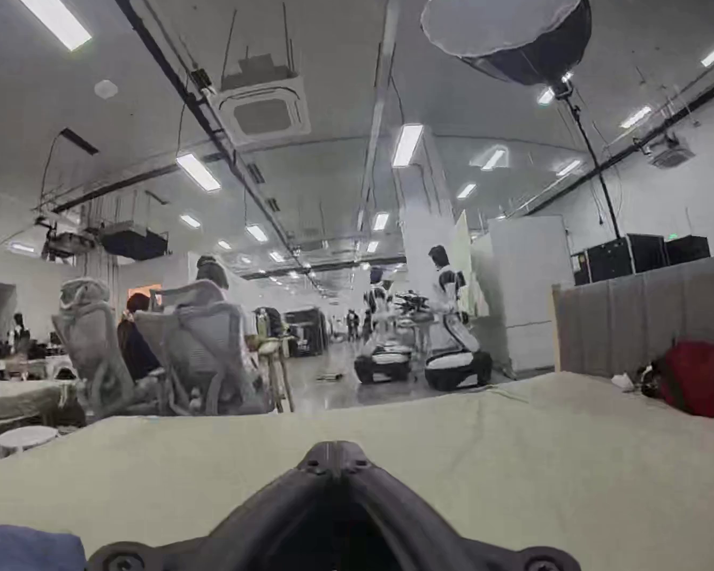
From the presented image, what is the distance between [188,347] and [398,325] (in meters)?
3.328

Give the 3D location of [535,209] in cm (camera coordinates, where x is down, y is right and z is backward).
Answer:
(-223.3, 506.5, -764.9)

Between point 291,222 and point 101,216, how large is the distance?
5430 mm

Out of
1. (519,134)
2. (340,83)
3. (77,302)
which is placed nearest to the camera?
(77,302)

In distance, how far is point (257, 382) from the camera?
1441 millimetres

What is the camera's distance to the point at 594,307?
0.906 m

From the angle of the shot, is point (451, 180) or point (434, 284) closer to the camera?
point (434, 284)

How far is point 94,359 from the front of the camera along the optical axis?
1100 mm

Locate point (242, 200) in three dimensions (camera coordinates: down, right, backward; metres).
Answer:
(-2.223, -2.882, -7.273)

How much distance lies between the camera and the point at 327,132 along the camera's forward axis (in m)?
6.215

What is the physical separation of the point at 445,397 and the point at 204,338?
3.205 feet

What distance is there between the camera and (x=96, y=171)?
5.139 m

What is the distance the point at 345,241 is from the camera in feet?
28.920

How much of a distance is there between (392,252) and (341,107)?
4.142m

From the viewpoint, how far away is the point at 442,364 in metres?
2.955

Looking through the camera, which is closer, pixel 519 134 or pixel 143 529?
pixel 143 529

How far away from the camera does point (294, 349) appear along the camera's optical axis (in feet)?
24.738

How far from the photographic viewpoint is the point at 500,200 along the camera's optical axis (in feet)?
24.748

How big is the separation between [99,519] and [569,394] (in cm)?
122.5

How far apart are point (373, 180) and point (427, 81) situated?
2.832 meters

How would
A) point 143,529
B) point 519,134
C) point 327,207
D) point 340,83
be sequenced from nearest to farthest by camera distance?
point 143,529 < point 340,83 < point 519,134 < point 327,207

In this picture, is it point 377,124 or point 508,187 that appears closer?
point 377,124

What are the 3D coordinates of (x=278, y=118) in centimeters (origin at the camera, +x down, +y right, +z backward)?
(-197.8, -87.8, -318.0)
